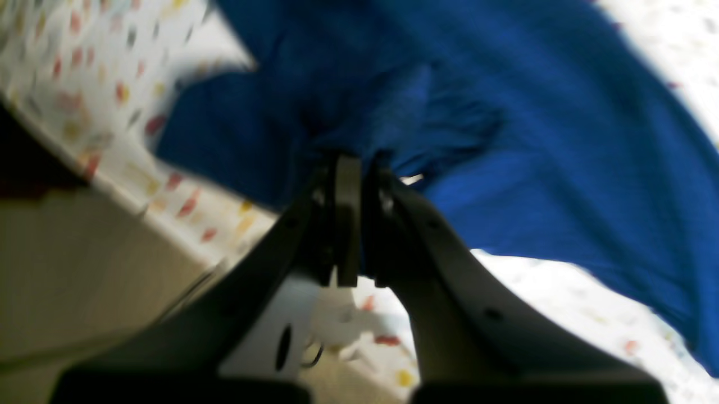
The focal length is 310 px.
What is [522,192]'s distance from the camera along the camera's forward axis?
0.680 ft

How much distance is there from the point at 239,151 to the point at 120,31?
5.32 inches

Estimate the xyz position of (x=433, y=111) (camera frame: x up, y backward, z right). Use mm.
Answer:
(60, -204, 48)

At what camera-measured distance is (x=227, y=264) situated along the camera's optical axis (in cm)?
22.2

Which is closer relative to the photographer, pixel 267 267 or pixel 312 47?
pixel 267 267

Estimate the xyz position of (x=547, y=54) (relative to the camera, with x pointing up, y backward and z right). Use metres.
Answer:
(0.096, -0.197, 0.121)

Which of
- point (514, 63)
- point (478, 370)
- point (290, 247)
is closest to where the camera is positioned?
point (478, 370)

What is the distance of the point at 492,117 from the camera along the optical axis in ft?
0.667

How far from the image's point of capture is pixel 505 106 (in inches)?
7.96

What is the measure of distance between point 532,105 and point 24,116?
1.210ft

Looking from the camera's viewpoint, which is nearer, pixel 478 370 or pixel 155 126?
pixel 478 370

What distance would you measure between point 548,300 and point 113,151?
0.343 metres

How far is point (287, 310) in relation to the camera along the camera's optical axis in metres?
0.072

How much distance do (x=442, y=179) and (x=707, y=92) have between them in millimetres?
205

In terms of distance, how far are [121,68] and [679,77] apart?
0.404m

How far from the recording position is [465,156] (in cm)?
20.3

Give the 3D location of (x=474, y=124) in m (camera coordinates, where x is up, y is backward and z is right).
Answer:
(0.052, -0.204, 0.076)

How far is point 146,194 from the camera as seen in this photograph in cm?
22.3

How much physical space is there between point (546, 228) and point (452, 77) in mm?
120

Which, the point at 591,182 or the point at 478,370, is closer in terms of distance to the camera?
the point at 478,370

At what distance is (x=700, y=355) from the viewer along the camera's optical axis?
21.5 centimetres

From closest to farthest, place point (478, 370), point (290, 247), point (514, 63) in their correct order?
point (478, 370) → point (290, 247) → point (514, 63)

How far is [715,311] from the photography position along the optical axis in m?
0.200
